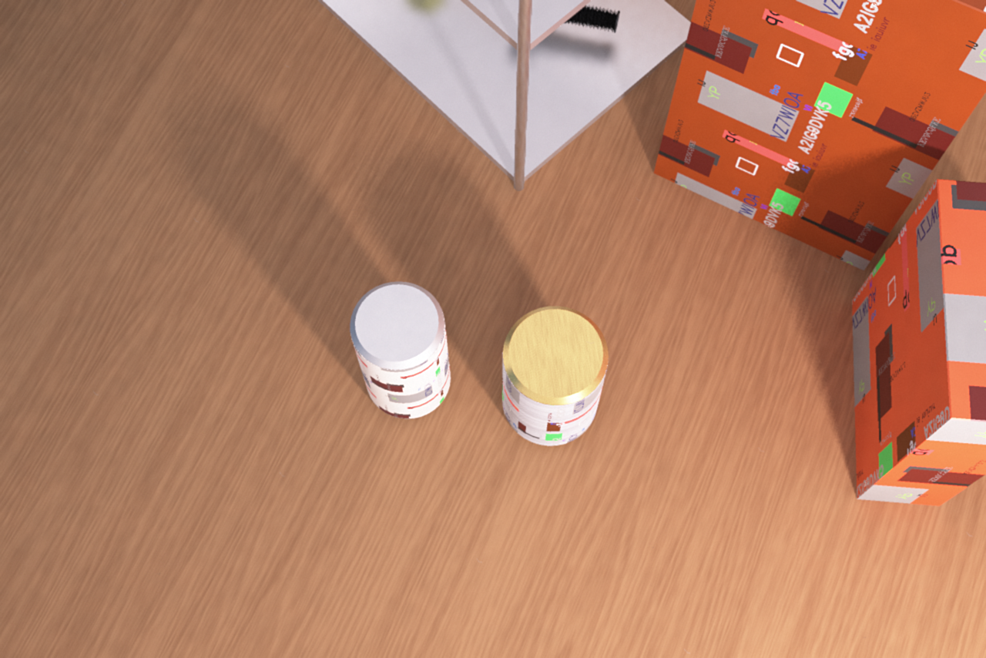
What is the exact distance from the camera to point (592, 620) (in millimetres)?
888

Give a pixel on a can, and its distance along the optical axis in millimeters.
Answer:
(553,374), 842 millimeters

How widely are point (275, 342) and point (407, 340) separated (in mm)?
174

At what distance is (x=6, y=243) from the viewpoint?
1002 mm

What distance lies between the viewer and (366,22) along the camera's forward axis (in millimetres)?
1071

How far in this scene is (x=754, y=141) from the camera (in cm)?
91.0

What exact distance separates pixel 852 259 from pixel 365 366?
1.344 ft

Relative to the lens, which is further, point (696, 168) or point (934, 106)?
point (696, 168)

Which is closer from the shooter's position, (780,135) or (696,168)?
(780,135)

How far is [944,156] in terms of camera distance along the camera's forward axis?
1.029 meters

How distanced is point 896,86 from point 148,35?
2.119 ft

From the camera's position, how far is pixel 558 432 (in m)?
0.900

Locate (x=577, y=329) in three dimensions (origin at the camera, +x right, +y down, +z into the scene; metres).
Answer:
(0.059, 0.000, 0.854)

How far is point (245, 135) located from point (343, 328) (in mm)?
199

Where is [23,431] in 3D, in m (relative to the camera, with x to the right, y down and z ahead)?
(-0.364, 0.080, 0.943)

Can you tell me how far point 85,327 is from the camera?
3.197 ft

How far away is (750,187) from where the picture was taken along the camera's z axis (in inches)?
38.07

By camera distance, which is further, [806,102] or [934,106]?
[806,102]
